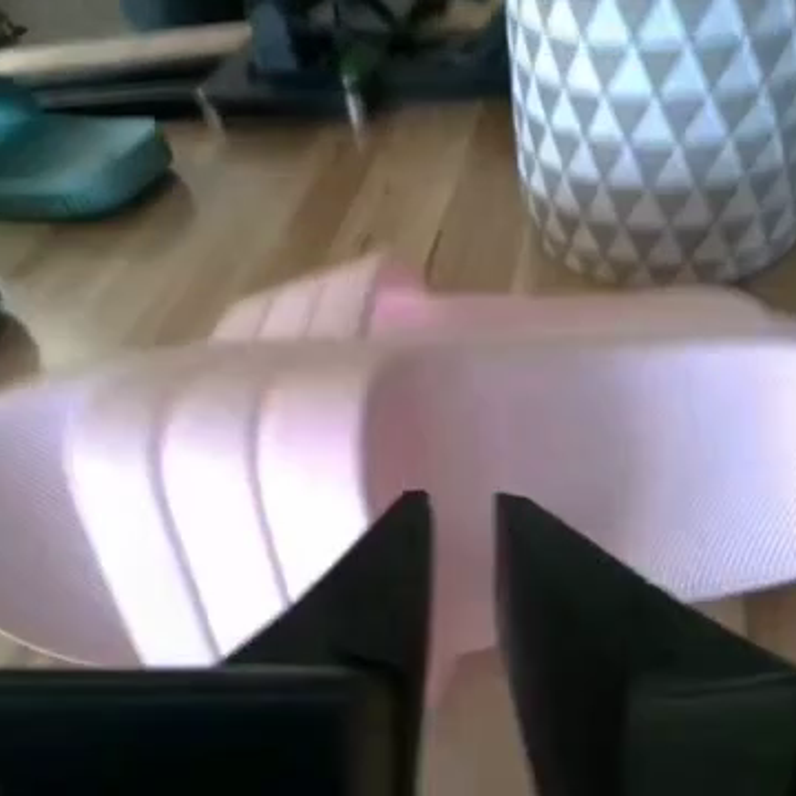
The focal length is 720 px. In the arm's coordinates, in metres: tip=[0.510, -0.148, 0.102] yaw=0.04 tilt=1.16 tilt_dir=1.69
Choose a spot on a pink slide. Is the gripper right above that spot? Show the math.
Pink slide: at (144, 496)
Spot straight below the gripper: (523, 783)
Gap right in the picture ≈ -0.073 m
Gap up in the picture ≈ 0.033 m
Picture right, in the arm's axes = (cos(yaw), sin(yaw)) = (cos(0.04), sin(0.04)) = (0.999, 0.040)
Picture up, in the arm's axes = (-sin(yaw), cos(yaw)) = (-0.040, 0.999)
Move = gap right × picture right + gap up × picture up = -0.073 × (0.999, 0.040) + 0.033 × (-0.040, 0.999) = (-0.074, 0.030) m
Goal = tip + move = (0.510, -0.148) + (-0.074, 0.030) = (0.436, -0.118) m
Length of the move = √((-0.074)² + 0.030²) = 0.080 m
Lined up (within 0.02 m)? 0.080 ≥ 0.02, so no
